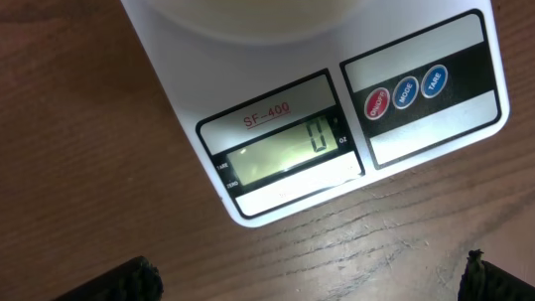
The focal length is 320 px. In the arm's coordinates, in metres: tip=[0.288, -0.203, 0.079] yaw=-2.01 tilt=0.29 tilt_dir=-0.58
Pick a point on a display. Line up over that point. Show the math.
Display: at (306, 141)
Going straight down, the gripper lands at: (304, 206)
Offset right in the picture ≈ 0.000 m
Offset up in the picture ≈ 0.034 m
Picture right, in the arm's axes = (cos(yaw), sin(yaw)) = (cos(-2.01), sin(-2.01)) = (-0.425, -0.905)
Picture up, in the arm's axes = (-sin(yaw), cos(yaw)) = (0.905, -0.425)
Move = offset right × picture right + offset up × picture up = 0.000 × (-0.425, -0.905) + 0.034 × (0.905, -0.425) = (0.031, -0.014) m
New position = tip + move = (0.288, -0.203) + (0.031, -0.014) = (0.319, -0.217) m
Length of the move = √(0.031² + (-0.014)²) = 0.034 m
Lined up before moving (within 0.02 m)? 0.034 ≥ 0.02, so no
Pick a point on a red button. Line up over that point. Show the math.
Red button: at (376, 102)
Going straight down, the gripper lands at: (304, 206)
Offset right in the picture ≈ 0.034 m
Offset up in the picture ≈ 0.053 m
Picture right, in the arm's axes = (cos(yaw), sin(yaw)) = (cos(-2.01), sin(-2.01)) = (-0.425, -0.905)
Picture up, in the arm's axes = (-sin(yaw), cos(yaw)) = (0.905, -0.425)
Move = offset right × picture right + offset up × picture up = 0.034 × (-0.425, -0.905) + 0.053 × (0.905, -0.425) = (0.034, -0.053) m
New position = tip + move = (0.288, -0.203) + (0.034, -0.053) = (0.322, -0.256) m
Length of the move = √(0.034² + (-0.053)²) = 0.063 m
Lined up before moving (within 0.02 m)? 0.063 ≥ 0.02, so no
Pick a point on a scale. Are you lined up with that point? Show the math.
Scale: at (320, 104)
Going straight down, the gripper lands at: (304, 206)
Offset right in the picture ≈ 0.007 m
Offset up in the picture ≈ 0.052 m
Picture right, in the arm's axes = (cos(yaw), sin(yaw)) = (cos(-2.01), sin(-2.01)) = (-0.425, -0.905)
Picture up, in the arm's axes = (-sin(yaw), cos(yaw)) = (0.905, -0.425)
Move = offset right × picture right + offset up × picture up = 0.007 × (-0.425, -0.905) + 0.052 × (0.905, -0.425) = (0.044, -0.028) m
New position = tip + move = (0.288, -0.203) + (0.044, -0.028) = (0.332, -0.231) m
Length of the move = √(0.044² + (-0.028)²) = 0.052 m
Lined up (within 0.02 m)? 0.052 ≥ 0.02, so no
